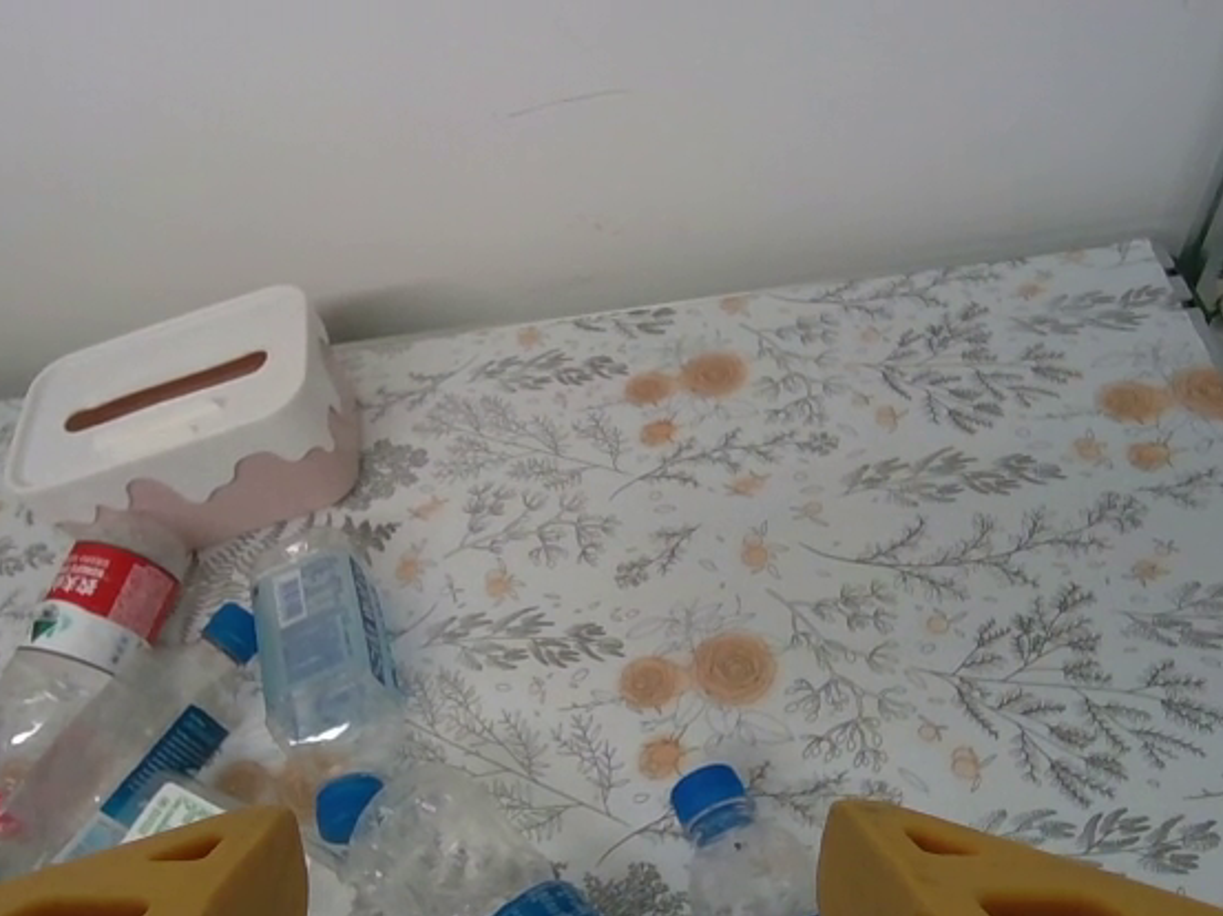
**will need to grip the tissue box, how wide is it
Measure in inches. Number only.**
7.7

**Please give distance of the tissue box seen at (208, 421) from the flowered cover seen at (905, 540). Measure in inches. Number only.**
15.0

